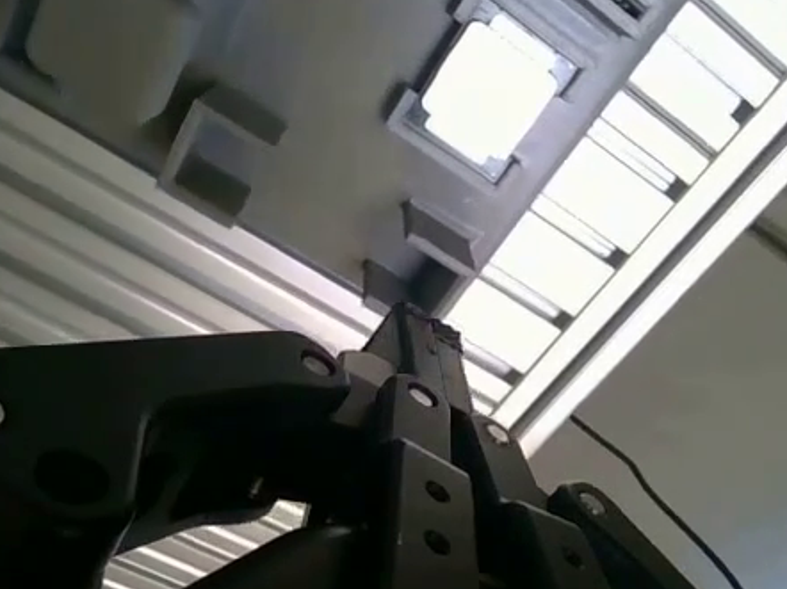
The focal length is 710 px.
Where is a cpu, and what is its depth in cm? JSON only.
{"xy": [494, 84], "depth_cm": 27.1}
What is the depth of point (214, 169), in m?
0.299
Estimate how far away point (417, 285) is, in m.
0.326
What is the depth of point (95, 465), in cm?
7.3
